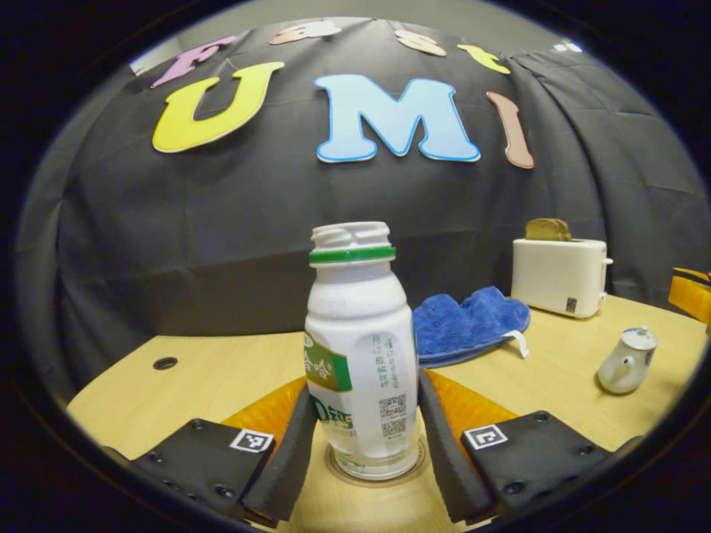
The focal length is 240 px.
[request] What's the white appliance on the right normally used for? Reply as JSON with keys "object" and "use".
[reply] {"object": "toaster", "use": "toasting slices of bread"}
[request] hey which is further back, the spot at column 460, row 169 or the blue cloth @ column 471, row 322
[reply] The spot at column 460, row 169 is further.
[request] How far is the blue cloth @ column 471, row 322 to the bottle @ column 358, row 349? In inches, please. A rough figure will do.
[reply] Just about 12 inches.
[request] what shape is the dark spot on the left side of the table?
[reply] round or oval
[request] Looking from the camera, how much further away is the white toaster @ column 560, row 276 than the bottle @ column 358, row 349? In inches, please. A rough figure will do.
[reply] Looks like 9 inches.
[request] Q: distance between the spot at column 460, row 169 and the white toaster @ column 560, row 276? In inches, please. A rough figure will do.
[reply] roughly 13 inches
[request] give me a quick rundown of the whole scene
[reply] A gripper with black and orange fingers is around a white plastic bottle with a green ring, over a light wood table. Behind it are a blue cloth, a white toaster with bread in it and a small white pot. A black curtain hangs at the back with colorful cutout letters on it.
